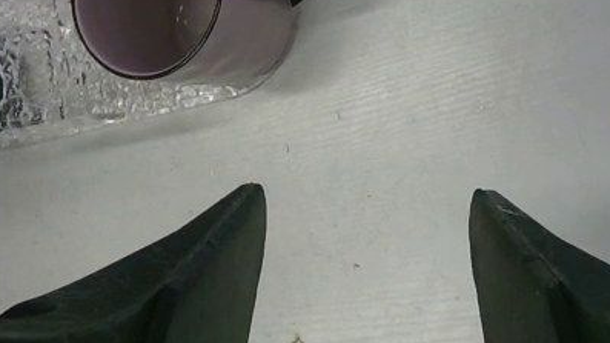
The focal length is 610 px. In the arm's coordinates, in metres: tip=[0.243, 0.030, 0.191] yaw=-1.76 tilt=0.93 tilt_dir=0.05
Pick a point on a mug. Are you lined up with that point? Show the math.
Mug: pixel (175, 3)
Spot straight below the gripper: (476, 167)
Error right in the picture ~ -0.180 m
Error up in the picture ~ 0.098 m
Picture right, in the arm's axes = (cos(yaw), sin(yaw)) = (cos(-1.76), sin(-1.76)) = (-0.188, -0.982)
Picture up, in the arm's axes = (-sin(yaw), cos(yaw)) = (0.982, -0.188)
Move = error right * picture right + error up * picture up = -0.180 * (-0.188, -0.982) + 0.098 * (0.982, -0.188) = (0.130, 0.158) m
Target = tip + move = (0.243, 0.030) + (0.130, 0.158) = (0.373, 0.188) m
Distance to move = sqrt(0.130**2 + 0.158**2) = 0.205 m
Lined up (within 0.02 m)? 0.205 >= 0.02, so no
